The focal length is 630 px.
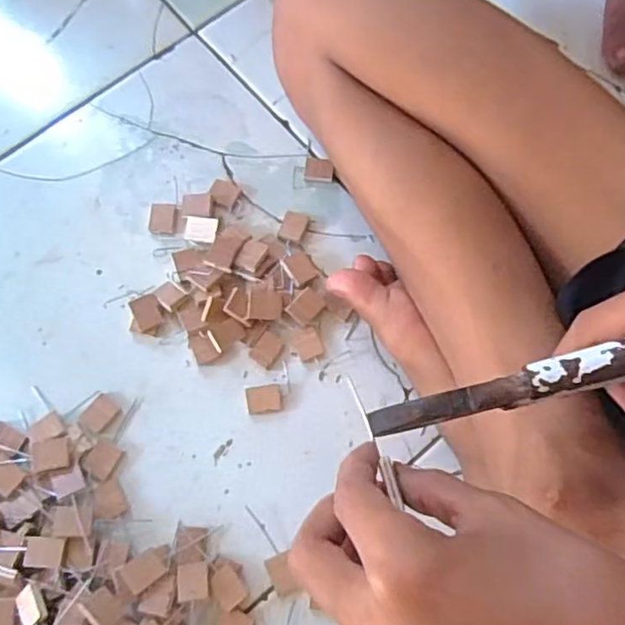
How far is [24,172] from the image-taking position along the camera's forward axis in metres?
0.521

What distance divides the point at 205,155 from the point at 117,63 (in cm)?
12.3

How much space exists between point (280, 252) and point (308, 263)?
0.024 meters

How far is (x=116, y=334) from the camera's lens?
1.561 ft

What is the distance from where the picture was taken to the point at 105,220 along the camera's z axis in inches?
19.96

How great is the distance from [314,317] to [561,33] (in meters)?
0.342

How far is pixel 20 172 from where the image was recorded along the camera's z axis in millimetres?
521

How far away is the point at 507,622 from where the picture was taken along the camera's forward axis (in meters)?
0.201

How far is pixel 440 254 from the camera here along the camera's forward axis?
386 millimetres

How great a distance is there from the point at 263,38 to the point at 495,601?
496 mm

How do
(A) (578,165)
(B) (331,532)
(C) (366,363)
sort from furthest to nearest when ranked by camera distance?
1. (C) (366,363)
2. (A) (578,165)
3. (B) (331,532)

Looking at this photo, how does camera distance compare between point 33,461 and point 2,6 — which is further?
point 2,6

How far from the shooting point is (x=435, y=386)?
1.380 feet

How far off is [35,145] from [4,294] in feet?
0.436

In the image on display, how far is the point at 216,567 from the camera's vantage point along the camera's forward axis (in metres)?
0.420

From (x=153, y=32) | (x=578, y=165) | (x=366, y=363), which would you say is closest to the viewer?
(x=578, y=165)

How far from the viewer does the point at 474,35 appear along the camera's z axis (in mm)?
396

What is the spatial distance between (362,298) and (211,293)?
0.118 metres

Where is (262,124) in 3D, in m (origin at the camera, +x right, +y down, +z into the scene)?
(-0.042, -0.159, 0.535)

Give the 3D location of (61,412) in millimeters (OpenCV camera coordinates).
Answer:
(-180, 71, 456)

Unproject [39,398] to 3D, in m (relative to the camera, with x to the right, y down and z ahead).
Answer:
(-0.198, 0.062, 0.461)

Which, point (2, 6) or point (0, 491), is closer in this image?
point (0, 491)

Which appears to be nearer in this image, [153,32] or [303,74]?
[303,74]
